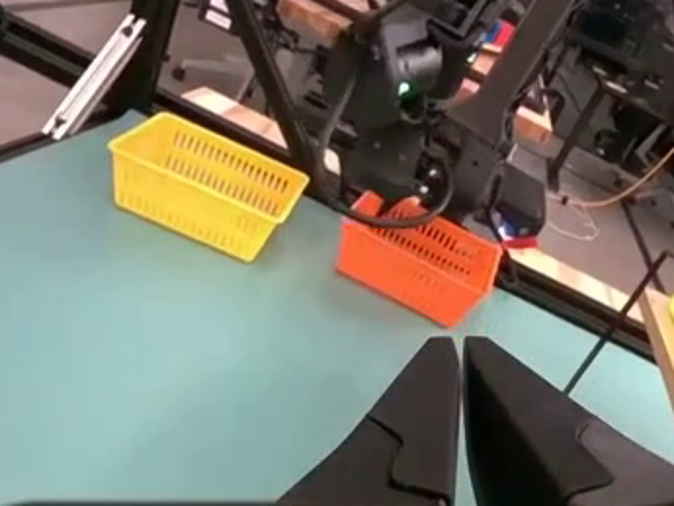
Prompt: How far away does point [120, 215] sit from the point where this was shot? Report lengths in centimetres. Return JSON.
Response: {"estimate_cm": 54}

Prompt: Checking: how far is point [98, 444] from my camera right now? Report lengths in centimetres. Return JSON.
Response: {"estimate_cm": 36}

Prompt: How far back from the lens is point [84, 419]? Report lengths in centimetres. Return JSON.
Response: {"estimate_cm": 37}

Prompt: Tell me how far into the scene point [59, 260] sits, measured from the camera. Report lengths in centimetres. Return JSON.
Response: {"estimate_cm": 47}

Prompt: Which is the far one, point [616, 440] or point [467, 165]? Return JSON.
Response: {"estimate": "point [467, 165]"}

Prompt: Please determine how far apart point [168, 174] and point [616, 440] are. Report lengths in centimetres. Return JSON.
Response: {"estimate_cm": 49}

